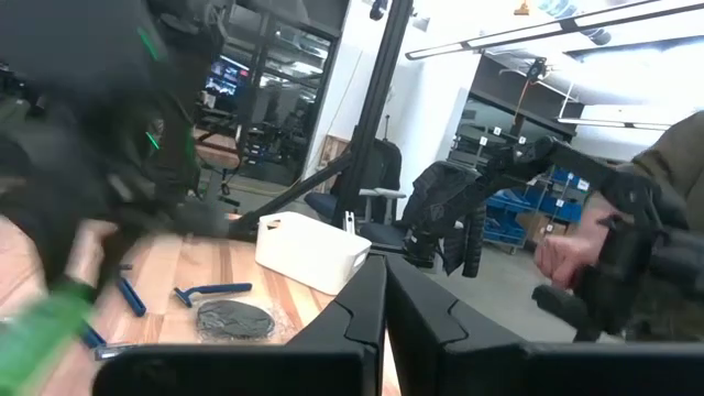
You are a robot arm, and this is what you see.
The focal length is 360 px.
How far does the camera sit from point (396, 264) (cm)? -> 10
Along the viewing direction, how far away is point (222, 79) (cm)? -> 315
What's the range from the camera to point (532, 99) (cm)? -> 478
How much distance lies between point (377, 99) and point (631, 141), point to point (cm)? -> 514
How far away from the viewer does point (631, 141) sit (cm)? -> 449
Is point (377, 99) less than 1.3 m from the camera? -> yes
